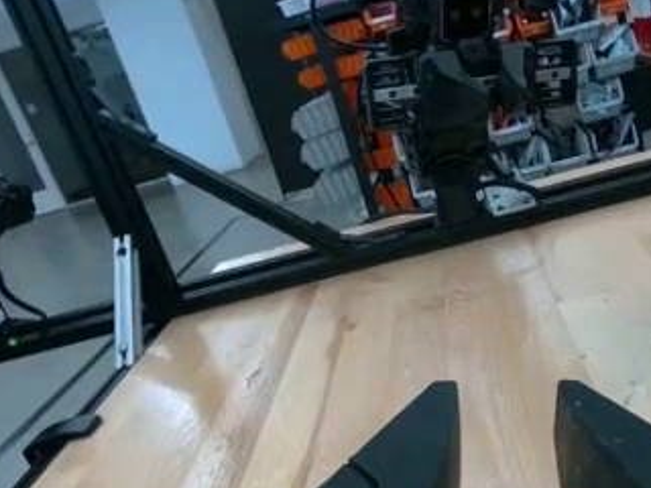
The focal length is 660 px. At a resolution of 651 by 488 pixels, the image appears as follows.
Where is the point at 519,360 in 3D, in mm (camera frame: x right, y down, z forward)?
(139, 83, 453)

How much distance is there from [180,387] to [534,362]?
0.326 meters

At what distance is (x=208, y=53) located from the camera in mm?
4861

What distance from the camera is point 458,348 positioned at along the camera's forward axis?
502 mm

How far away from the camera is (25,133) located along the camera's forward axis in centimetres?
533.3

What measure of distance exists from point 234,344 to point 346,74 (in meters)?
2.117

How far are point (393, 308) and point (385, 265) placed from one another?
0.127 metres

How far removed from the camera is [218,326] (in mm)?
734

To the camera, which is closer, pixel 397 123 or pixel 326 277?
pixel 397 123

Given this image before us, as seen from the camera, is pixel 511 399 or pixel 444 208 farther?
pixel 444 208

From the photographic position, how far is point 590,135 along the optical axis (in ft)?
7.172

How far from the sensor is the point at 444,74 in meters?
0.521

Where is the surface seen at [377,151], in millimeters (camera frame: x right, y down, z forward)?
(234, -397, 2890)

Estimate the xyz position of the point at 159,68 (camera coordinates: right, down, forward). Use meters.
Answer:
(-1.115, -1.211, 4.946)

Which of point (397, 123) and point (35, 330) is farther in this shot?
point (35, 330)

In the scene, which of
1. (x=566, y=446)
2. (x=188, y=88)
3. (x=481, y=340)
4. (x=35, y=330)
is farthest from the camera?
(x=188, y=88)

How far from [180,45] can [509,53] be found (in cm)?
464.3

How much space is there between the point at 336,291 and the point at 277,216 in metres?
0.112

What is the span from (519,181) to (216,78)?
4.387 m

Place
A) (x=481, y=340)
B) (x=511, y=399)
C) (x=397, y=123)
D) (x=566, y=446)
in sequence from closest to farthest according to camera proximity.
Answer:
(x=566, y=446) < (x=511, y=399) < (x=481, y=340) < (x=397, y=123)

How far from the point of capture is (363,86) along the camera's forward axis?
1.916ft

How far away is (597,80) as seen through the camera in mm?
2091

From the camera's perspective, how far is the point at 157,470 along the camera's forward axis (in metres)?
0.486
